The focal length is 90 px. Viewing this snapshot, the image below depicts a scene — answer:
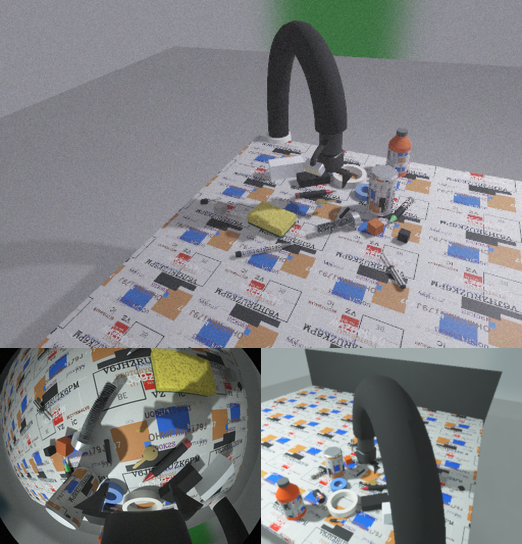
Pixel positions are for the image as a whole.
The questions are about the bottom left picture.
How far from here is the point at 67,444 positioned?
14.4 cm

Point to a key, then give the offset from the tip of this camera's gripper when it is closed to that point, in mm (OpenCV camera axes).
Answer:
(147, 455), offset (19, -30, 59)

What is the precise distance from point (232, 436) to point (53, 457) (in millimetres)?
483

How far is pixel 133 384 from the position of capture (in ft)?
0.412

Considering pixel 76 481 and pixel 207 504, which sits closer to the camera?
pixel 76 481

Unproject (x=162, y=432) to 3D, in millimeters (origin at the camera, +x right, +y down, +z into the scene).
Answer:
(55, -23, 149)

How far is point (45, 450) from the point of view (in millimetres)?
152

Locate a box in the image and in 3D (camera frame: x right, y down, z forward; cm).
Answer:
(182,481), at (10.0, 6.8, 14.9)

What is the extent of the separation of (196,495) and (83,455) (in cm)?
32.3

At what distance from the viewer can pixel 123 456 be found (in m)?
0.169

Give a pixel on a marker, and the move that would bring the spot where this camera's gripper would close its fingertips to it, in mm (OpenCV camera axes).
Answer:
(169, 460), offset (56, -23, 46)

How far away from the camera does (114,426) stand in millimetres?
152

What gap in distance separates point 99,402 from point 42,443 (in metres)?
0.223

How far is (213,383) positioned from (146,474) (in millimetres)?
216

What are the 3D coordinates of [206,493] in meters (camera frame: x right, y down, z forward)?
(0.163, 0.102, 0.131)

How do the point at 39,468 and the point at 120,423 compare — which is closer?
the point at 120,423

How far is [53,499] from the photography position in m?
0.085

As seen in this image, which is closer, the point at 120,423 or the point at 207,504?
the point at 120,423

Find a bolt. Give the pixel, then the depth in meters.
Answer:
[91,420], 0.124 meters

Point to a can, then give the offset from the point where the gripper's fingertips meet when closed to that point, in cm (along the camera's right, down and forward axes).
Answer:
(72,496), offset (-9.9, 3.0, 0.4)

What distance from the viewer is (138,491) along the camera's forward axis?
19.1cm

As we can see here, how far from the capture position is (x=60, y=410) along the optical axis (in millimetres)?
145
